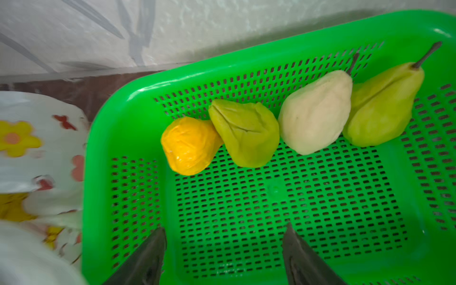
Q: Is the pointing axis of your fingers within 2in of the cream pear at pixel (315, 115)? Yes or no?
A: No.
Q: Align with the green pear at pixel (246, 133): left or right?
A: Right.
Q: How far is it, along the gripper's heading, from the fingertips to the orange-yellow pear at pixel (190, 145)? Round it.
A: 4in.
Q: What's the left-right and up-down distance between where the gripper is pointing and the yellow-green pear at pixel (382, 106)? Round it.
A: 6in to the right, 2in up.
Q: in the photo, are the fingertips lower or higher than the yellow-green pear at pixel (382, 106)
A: Lower.
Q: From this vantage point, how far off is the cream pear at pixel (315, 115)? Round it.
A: 6in.
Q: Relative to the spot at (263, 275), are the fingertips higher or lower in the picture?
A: Higher.
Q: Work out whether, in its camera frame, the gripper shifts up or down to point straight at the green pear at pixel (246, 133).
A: Up.
